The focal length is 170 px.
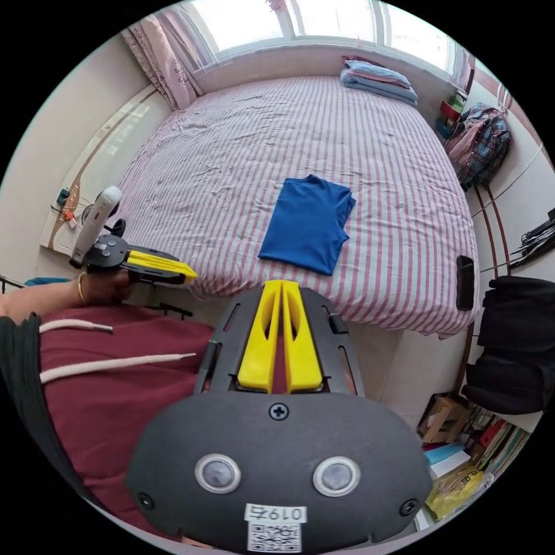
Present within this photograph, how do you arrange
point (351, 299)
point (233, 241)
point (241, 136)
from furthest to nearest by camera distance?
point (241, 136) > point (233, 241) > point (351, 299)

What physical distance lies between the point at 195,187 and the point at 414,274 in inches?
50.32

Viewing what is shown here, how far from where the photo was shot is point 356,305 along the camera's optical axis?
592 mm

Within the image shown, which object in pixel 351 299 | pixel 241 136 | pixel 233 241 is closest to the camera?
pixel 351 299

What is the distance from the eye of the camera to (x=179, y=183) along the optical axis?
0.96 m

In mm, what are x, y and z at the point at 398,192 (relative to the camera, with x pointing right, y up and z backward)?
(592, 420, -628)

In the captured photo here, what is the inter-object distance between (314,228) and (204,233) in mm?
554

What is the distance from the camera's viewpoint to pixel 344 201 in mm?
650

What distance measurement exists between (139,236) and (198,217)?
0.57 m

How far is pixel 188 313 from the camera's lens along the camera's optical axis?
62.01 inches

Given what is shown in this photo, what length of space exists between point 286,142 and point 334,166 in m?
0.37

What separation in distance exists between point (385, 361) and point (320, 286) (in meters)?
1.20

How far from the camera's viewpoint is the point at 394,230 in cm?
60.0

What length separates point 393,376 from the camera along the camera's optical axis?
110.1 centimetres

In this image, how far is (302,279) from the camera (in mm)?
625

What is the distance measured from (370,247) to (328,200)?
0.27 m

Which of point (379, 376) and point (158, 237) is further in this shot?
point (379, 376)

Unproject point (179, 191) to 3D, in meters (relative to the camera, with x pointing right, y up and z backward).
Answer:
(-0.660, 0.588, -0.934)

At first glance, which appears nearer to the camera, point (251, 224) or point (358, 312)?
point (358, 312)

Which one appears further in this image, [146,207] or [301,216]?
[146,207]

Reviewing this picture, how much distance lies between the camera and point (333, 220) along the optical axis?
25.37 inches

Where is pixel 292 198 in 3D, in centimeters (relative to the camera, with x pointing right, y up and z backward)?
(7.0, 35.7, -70.9)

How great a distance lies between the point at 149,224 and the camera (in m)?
0.94
